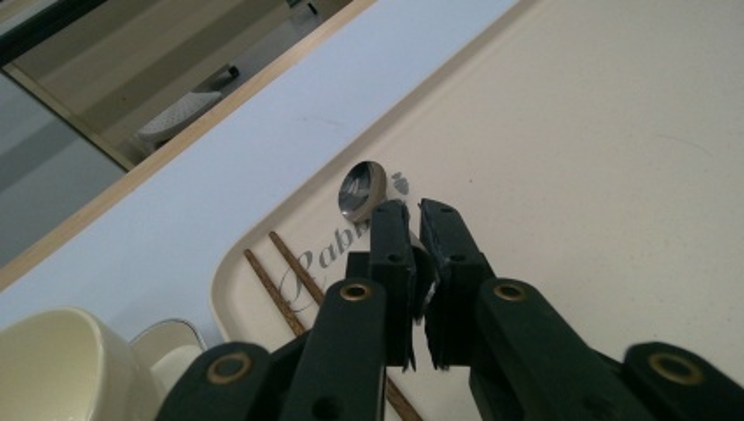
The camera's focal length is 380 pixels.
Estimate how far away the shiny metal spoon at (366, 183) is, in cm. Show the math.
True size: about 3.5 cm
Opposite edges: (342, 214), (381, 166)
Size in pixels = sqrt((381 - 342)^2 + (214 - 166)^2) = 62 px
Distance = focal length * true size / size in pixels = 380 * 3.5 / 62 = 21.5 cm
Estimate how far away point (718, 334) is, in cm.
12.7
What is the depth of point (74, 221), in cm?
39.4
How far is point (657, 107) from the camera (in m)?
0.19
